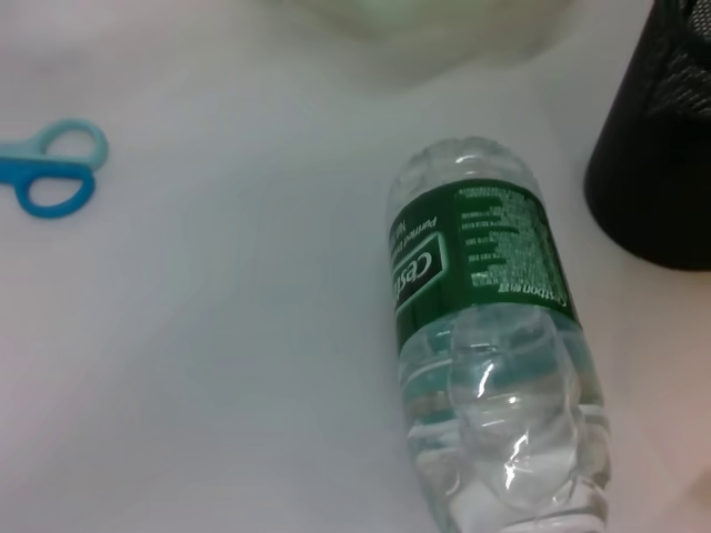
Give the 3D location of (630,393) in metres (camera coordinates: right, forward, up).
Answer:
(0.100, 0.253, -0.047)

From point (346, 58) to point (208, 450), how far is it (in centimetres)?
20.6

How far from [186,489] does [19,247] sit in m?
0.133

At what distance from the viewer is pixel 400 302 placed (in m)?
0.231

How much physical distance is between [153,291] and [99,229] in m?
0.043

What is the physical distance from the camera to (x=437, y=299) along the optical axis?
0.217 meters

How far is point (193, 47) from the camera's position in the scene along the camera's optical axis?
352 mm

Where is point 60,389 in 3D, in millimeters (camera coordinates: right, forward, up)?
(-116, 260, -46)

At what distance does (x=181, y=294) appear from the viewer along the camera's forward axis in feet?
0.916

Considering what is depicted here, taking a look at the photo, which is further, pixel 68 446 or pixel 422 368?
pixel 68 446

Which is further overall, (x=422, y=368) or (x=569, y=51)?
(x=569, y=51)

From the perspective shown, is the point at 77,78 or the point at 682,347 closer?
the point at 682,347

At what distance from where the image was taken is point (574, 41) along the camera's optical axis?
0.347 meters

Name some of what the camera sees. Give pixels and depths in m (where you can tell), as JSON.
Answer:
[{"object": "blue scissors", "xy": [50, 167], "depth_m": 0.309}, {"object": "bottle", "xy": [489, 366]}]

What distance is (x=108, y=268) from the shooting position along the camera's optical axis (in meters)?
0.286

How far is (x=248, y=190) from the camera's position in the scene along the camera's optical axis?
1.001 ft

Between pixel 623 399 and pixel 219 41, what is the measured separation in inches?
10.26

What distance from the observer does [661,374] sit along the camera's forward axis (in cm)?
25.7
